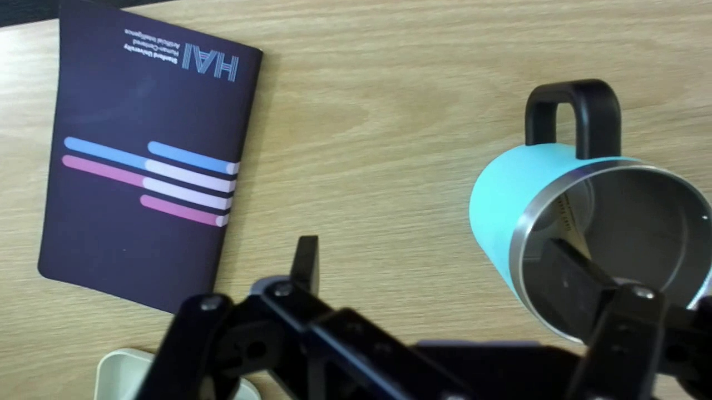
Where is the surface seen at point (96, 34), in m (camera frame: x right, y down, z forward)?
(-0.181, -0.116, 0.284)

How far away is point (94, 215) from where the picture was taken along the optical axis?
31.5 centimetres

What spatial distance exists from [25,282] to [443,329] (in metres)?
0.35

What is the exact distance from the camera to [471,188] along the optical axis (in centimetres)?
30.6

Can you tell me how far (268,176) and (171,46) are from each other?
112 millimetres

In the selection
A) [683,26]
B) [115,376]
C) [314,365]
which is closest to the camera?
[314,365]

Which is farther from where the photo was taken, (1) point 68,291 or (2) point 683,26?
(1) point 68,291

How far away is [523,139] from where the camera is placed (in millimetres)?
294

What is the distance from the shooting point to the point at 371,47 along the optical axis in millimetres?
285

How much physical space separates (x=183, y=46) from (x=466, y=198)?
0.752 ft

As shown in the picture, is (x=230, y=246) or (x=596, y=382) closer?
(x=596, y=382)

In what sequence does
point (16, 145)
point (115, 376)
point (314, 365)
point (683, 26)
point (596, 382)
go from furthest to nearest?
point (115, 376) > point (16, 145) > point (683, 26) > point (314, 365) > point (596, 382)

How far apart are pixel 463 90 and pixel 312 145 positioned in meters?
0.12

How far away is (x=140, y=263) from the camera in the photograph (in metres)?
0.32

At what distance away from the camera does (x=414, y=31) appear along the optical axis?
28.1 cm

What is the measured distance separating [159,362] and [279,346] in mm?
36

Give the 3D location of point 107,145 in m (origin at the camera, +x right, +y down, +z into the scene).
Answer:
(-0.184, -0.042, 0.302)

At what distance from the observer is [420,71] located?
287 mm

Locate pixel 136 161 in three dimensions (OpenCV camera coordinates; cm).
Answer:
(-16.5, -3.0, 30.4)

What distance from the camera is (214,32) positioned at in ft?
0.95

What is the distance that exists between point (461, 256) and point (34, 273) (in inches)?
13.92

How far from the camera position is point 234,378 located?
114mm

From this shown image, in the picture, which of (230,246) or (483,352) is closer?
(483,352)
